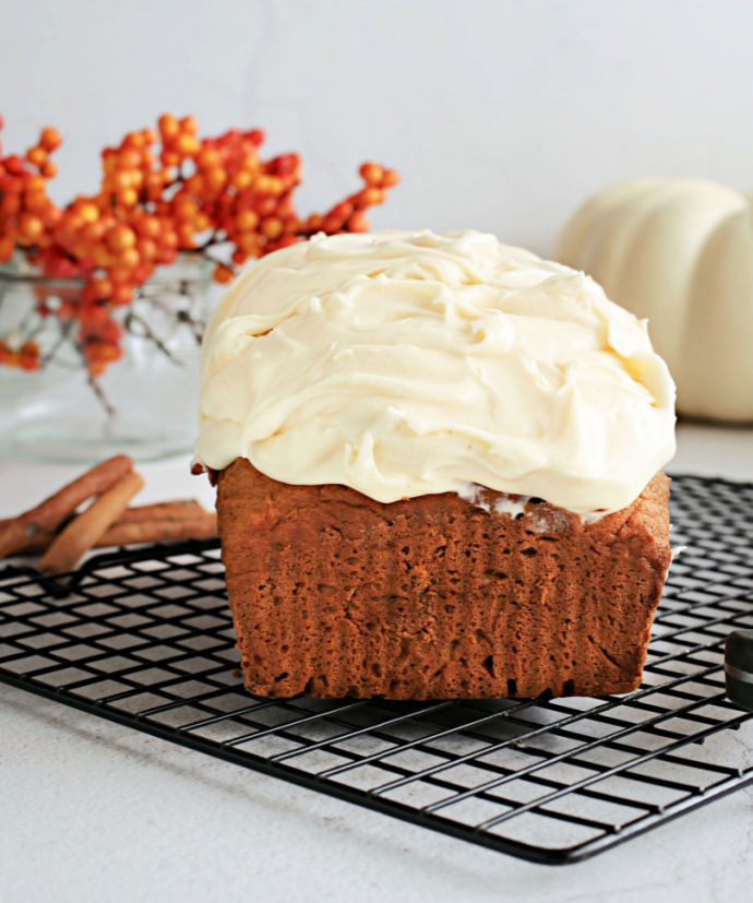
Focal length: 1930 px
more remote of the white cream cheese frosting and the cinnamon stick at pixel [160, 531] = cinnamon stick
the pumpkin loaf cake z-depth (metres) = 0.44
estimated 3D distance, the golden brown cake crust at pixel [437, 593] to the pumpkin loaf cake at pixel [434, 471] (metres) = 0.03
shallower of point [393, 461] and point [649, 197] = point [393, 461]
